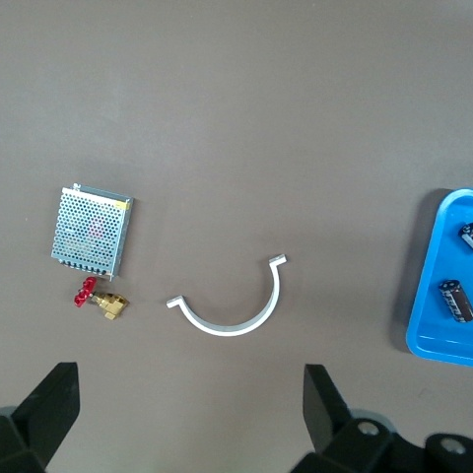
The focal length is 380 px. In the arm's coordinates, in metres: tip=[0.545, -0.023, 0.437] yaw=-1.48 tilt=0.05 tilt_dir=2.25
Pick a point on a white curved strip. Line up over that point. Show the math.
White curved strip: pixel (222, 330)
Going straight down, the gripper lands at: (220, 247)
Error right in the image ≈ -0.001 m
Error up in the image ≈ -0.131 m
Image right, in the arm's axes = (cos(yaw), sin(yaw)) = (cos(-1.48), sin(-1.48)) = (0.091, -0.996)
Image up, in the arm's axes = (-sin(yaw), cos(yaw)) = (0.996, 0.091)
Move = error right * image right + error up * image up = -0.001 * (0.091, -0.996) + (-0.131) * (0.996, 0.091) = (-0.131, -0.011) m
Goal = tip + move = (0.545, -0.023) + (-0.131, -0.011) = (0.414, -0.034) m
Distance to move = sqrt((-0.131)^2 + (-0.011)^2) = 0.131 m
Lined up before moving (within 0.02 m)? 0.131 >= 0.02, so no
